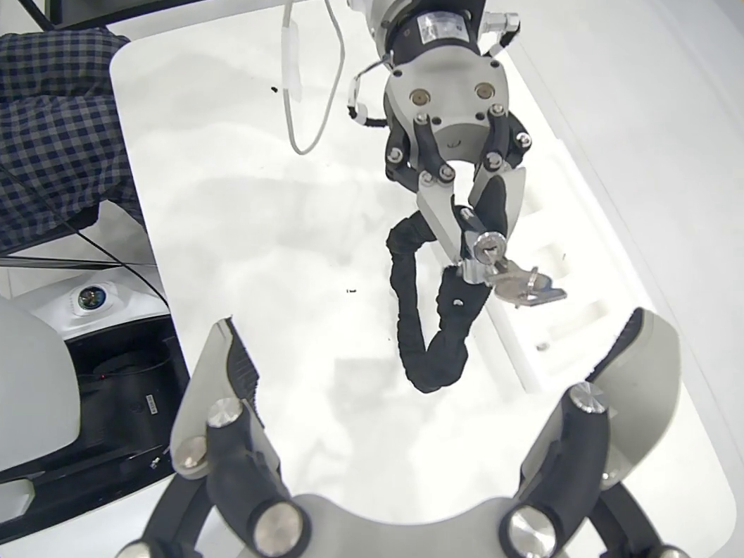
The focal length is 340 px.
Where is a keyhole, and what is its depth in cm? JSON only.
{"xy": [488, 246], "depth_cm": 17.6}
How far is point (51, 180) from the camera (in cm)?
45.6
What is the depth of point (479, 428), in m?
0.42
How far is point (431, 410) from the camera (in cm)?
41.6
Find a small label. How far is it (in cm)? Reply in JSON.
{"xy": [439, 29], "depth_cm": 20.1}
